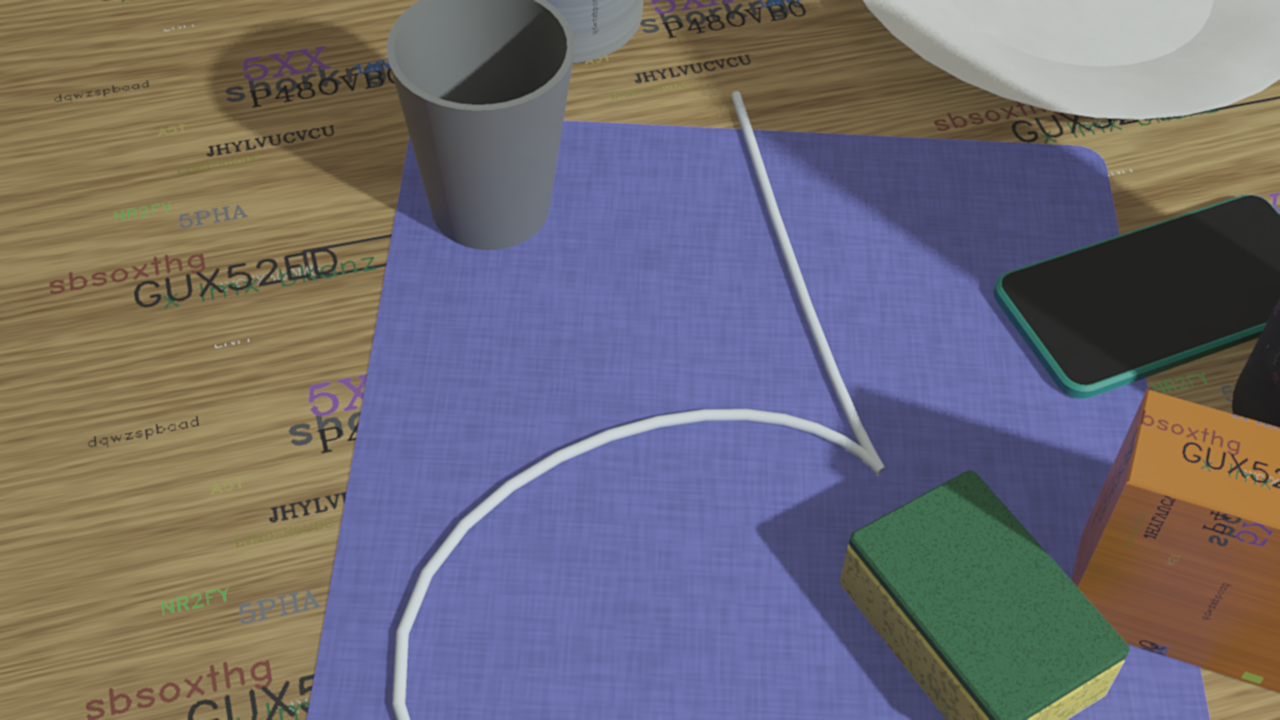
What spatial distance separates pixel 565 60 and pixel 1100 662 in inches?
11.97

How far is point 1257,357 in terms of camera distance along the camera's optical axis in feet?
2.156

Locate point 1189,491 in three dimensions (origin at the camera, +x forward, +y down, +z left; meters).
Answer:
(0.542, 0.043, -0.178)

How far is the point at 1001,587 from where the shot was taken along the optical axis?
1.925 ft

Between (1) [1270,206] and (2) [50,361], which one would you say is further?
(1) [1270,206]

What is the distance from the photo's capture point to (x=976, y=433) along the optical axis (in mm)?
670

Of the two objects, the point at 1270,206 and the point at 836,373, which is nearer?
the point at 836,373

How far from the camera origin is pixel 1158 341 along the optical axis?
69.2cm

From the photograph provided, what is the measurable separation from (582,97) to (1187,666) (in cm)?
37.1

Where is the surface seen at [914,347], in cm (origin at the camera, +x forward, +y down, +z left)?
(69.6, -0.5, -11.5)

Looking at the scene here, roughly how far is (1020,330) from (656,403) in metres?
0.158

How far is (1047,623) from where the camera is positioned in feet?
1.897

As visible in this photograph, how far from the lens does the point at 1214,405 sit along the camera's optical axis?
683mm

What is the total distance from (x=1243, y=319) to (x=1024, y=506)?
5.41 inches

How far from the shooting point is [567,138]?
766 mm

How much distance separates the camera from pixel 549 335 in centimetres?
69.5

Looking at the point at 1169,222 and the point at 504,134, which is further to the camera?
the point at 1169,222
